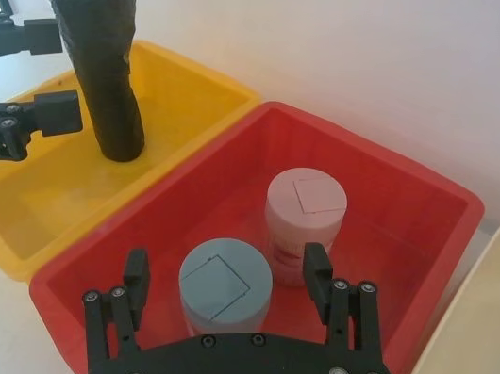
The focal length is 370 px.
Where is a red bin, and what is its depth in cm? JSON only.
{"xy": [359, 140], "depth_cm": 29.6}
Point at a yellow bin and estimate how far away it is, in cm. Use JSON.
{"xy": [191, 89], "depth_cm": 38.3}
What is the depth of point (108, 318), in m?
0.14
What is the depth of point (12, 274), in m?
0.22
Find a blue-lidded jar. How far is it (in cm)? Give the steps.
Location: (225, 287)
Edge pixels: (179, 286), (272, 284)
Size in the image = sqrt((272 - 179)^2 + (286 - 284)^2) = 93 px
Actual size: about 4.8 cm
Distance = focal length * actual size / size in the image = 370 * 4.8 / 93 = 19.1 cm
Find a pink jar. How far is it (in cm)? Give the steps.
Location: (305, 220)
Edge pixels: (268, 226), (341, 226)
Size in the image = 341 - 268 = 73 px
Actual size: about 4.5 cm
Distance = focal length * actual size / size in the image = 370 * 4.5 / 73 = 22.8 cm
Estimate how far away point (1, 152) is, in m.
0.14
